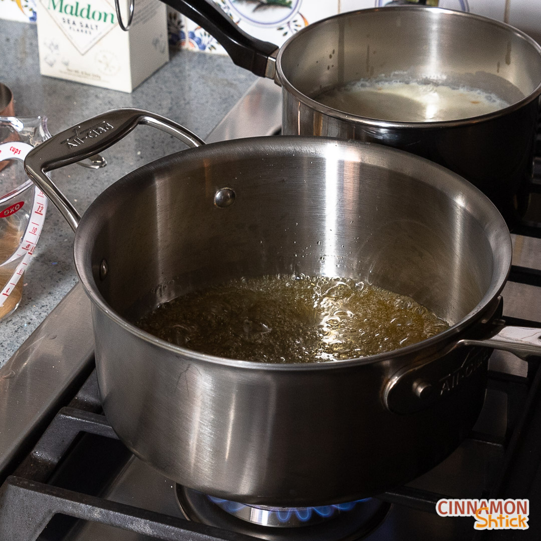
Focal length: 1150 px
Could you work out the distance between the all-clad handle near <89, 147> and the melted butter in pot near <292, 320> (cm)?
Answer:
16.7
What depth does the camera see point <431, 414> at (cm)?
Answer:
56.2
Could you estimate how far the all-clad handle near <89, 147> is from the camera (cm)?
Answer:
64.0
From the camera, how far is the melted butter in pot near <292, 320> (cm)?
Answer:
71.0
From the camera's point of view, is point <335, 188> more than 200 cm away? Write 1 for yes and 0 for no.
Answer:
0
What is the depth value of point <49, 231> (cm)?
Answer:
82.0
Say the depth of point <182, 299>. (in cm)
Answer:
72.4
